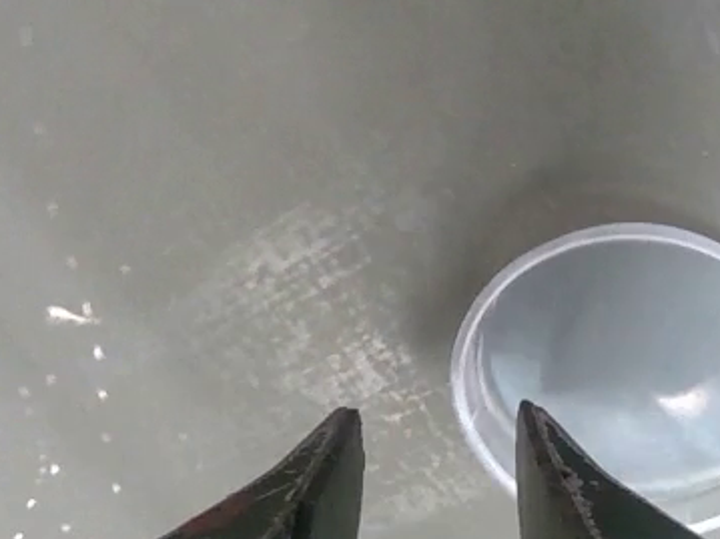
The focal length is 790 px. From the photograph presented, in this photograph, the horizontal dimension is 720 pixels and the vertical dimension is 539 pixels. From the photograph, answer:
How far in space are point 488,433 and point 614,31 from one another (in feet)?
0.28

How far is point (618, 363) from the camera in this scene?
148 millimetres

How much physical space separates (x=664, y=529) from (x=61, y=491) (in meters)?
0.18

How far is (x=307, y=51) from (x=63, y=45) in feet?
0.17

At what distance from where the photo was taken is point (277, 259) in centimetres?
16.6

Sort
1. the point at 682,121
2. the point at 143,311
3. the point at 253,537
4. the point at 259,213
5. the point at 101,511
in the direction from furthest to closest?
the point at 101,511 > the point at 143,311 > the point at 259,213 > the point at 682,121 > the point at 253,537

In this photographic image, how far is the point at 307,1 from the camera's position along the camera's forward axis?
5.63 inches

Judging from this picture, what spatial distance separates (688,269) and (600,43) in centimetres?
4.3

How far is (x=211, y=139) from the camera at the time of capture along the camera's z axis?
0.16 meters

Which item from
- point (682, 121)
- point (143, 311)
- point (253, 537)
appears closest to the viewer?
point (253, 537)

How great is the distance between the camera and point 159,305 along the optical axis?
0.593 feet

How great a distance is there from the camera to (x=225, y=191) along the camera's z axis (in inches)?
6.44

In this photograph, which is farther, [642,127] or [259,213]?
[259,213]

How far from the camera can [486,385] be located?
160mm

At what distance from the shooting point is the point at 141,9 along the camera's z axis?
15.5 centimetres

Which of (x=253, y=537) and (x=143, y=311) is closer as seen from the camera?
(x=253, y=537)

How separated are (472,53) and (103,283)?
9.9 centimetres

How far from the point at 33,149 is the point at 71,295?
34 mm

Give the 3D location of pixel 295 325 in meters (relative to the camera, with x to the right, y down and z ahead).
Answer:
(-0.013, 0.012, 0.170)

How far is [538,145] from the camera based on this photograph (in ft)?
0.45

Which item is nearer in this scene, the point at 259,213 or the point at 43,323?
the point at 259,213

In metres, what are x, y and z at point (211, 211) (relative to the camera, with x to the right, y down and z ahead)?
(-0.030, -0.012, 0.167)

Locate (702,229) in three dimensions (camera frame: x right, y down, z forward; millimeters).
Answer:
(60, -7, 133)
